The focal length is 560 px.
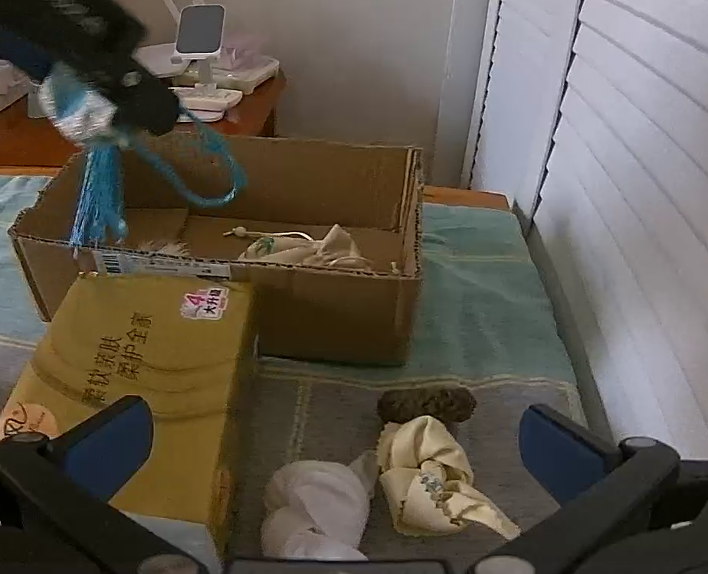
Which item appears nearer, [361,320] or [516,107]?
[361,320]

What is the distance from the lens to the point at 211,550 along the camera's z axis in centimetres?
17.7

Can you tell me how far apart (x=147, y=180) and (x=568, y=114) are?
0.313m

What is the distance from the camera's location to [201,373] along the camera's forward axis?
0.714 feet

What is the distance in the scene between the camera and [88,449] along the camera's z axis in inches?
4.00

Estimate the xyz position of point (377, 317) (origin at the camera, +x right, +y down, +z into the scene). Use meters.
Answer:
(0.011, 0.015, 0.280)

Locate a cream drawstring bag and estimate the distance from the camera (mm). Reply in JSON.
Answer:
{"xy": [313, 246], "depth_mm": 318}

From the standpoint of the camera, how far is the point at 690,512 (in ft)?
0.248

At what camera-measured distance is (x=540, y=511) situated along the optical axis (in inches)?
9.15

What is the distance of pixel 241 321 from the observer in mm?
245

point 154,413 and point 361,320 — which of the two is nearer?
point 154,413

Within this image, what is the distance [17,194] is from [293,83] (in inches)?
23.80

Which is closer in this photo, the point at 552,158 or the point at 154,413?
the point at 154,413

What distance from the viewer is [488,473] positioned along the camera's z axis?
0.809 feet

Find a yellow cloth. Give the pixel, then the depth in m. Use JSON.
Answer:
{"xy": [435, 476], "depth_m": 0.212}

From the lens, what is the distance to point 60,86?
0.217 m

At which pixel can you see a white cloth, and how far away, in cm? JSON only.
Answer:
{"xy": [316, 507], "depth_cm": 20.5}

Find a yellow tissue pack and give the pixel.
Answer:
(144,384)

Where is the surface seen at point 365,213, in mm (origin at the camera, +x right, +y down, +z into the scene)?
(8, -50, 392)

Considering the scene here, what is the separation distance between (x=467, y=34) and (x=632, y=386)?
75.0cm

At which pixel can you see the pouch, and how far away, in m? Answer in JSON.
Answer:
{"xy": [79, 112], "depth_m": 0.212}

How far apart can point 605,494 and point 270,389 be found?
232 millimetres
